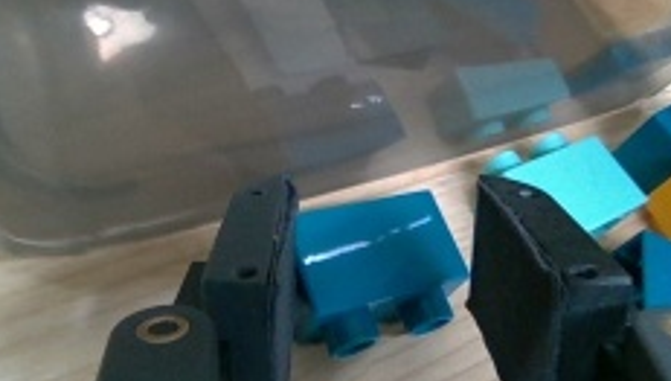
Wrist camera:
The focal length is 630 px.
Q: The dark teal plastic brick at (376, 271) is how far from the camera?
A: Around 4.6 in.
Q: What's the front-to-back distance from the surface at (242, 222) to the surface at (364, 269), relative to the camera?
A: My estimate is 1.2 in.
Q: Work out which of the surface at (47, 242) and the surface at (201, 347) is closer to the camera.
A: Should be the surface at (201, 347).
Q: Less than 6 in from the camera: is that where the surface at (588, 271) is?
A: yes
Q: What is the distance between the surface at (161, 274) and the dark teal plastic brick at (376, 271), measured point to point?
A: They're about 1.6 in apart.
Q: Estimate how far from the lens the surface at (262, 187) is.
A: Somewhere near 3.7 in.
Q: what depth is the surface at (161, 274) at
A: 4.6 in, roughly.
